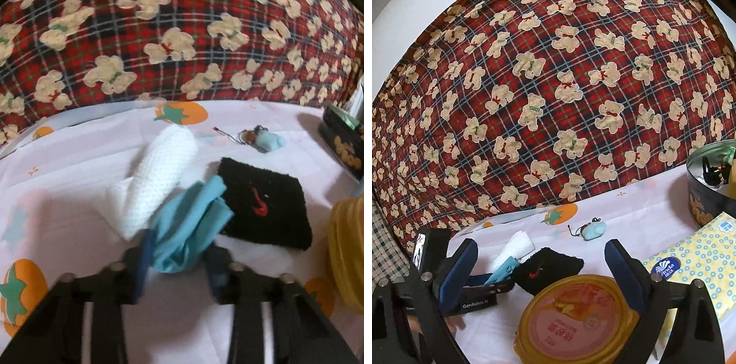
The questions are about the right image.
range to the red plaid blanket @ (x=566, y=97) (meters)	0.341
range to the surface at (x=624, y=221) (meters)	0.285
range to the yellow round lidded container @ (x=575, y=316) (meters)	0.105
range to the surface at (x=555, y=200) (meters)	0.448
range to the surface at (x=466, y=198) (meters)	0.479
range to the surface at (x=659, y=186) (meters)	0.337
